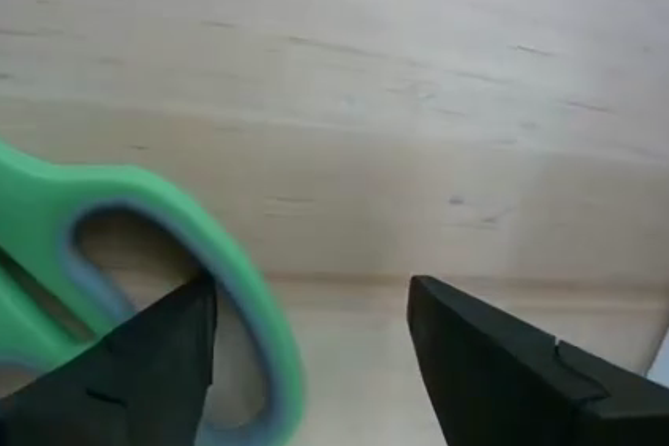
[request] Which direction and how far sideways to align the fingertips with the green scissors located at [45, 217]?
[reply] It comes to 5.0cm left.
